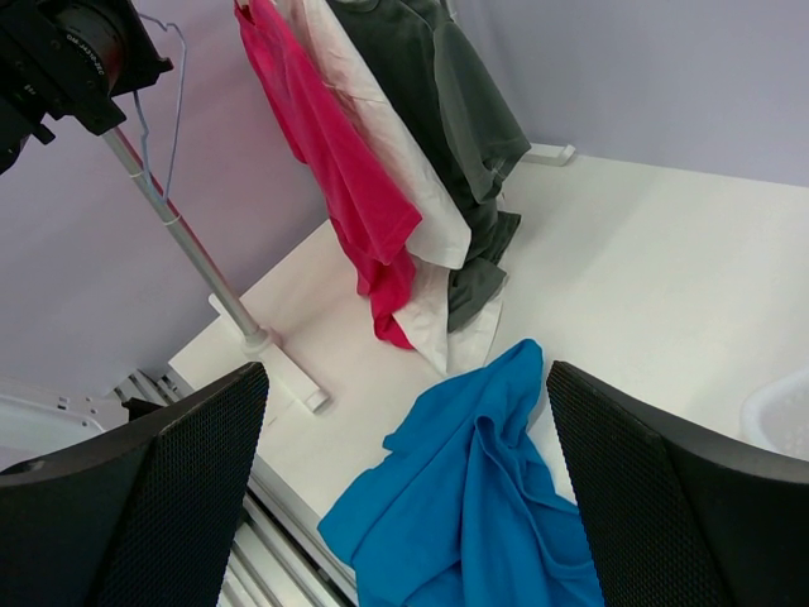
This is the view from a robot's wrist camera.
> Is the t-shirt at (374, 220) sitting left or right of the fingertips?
left
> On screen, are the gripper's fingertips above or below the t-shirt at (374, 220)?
below
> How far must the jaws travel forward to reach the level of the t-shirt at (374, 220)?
about 306 millimetres
